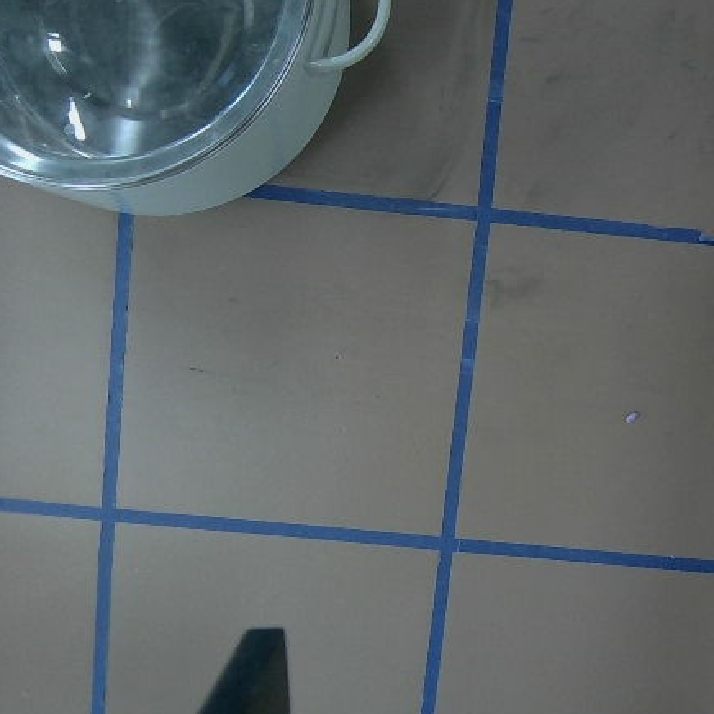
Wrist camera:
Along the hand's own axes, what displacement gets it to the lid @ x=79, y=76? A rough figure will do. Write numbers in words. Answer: Left ten inches, up eight inches, forward thirteen inches.
